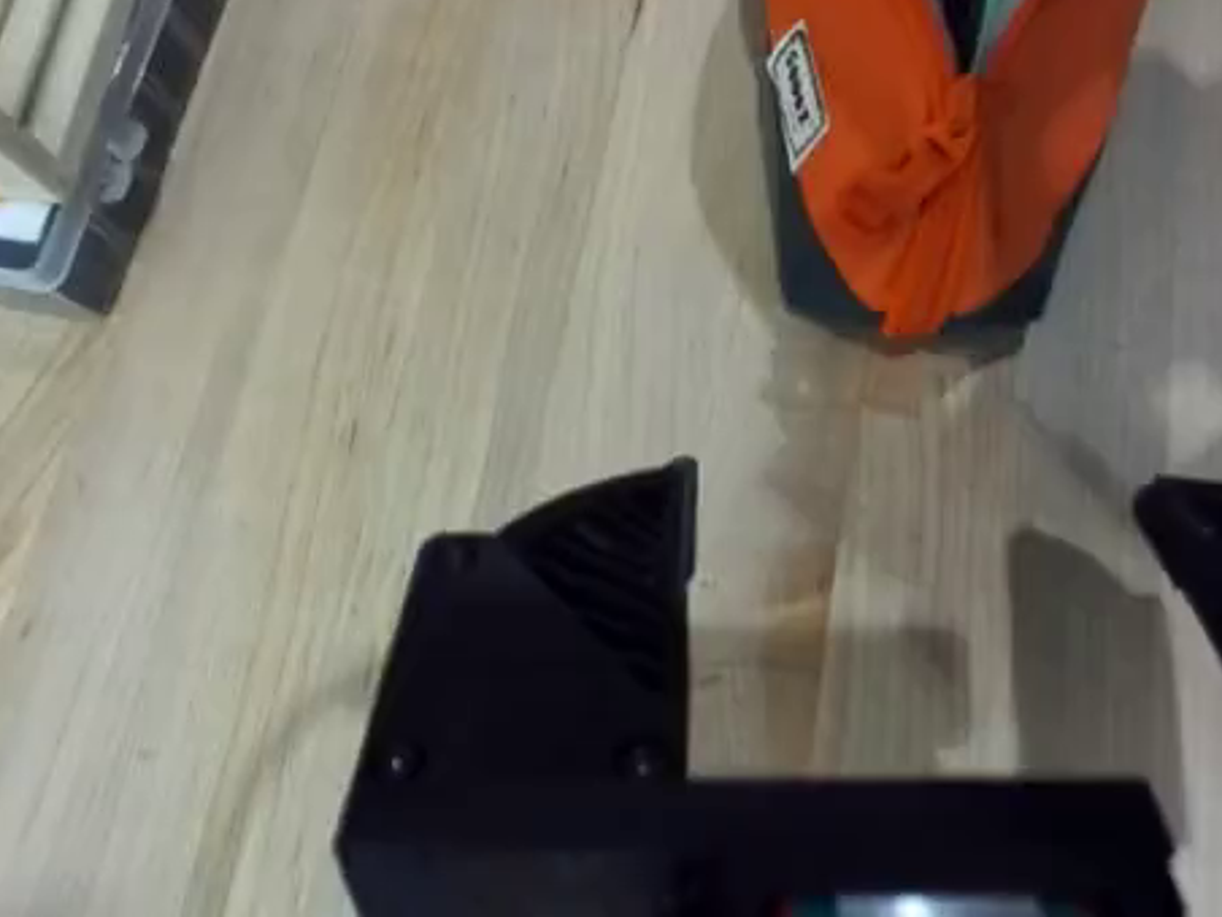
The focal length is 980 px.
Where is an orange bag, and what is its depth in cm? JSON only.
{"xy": [942, 158], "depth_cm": 22.3}
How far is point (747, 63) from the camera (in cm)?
32.6
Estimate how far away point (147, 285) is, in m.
0.30
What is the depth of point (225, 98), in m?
0.32
